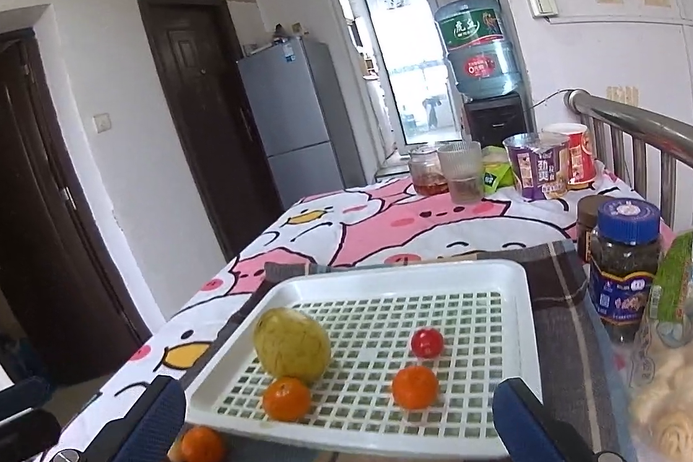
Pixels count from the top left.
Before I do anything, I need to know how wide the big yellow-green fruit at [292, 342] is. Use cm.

I'd put it at 7.0 cm.

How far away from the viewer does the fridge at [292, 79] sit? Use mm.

2290 mm, roughly.

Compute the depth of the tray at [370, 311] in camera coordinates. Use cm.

Depth: 43.9 cm.

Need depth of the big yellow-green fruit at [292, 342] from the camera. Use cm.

32.6 cm from the camera.

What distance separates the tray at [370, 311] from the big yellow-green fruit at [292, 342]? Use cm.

Approximately 13.8 cm.

